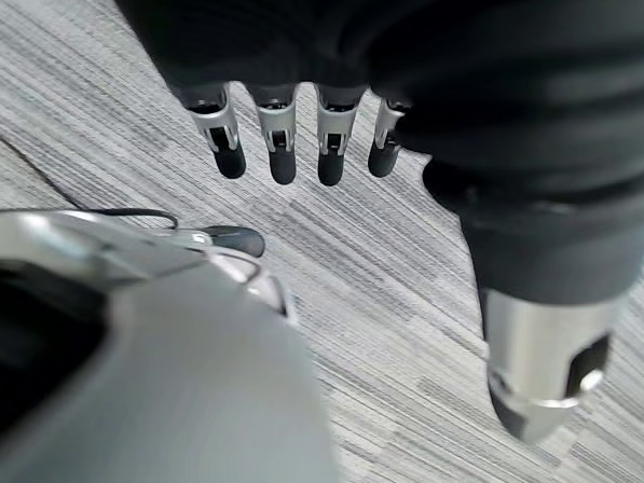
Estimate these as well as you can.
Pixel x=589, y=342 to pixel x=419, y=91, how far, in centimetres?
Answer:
roughly 6.5 centimetres
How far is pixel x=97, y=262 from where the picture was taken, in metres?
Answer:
roughly 0.095 metres
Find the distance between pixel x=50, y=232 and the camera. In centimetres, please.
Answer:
roughly 10.1 centimetres
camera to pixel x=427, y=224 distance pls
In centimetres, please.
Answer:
roughly 61.8 centimetres
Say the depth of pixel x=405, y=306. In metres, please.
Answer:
roughly 0.627 metres
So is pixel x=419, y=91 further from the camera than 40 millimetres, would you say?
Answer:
yes
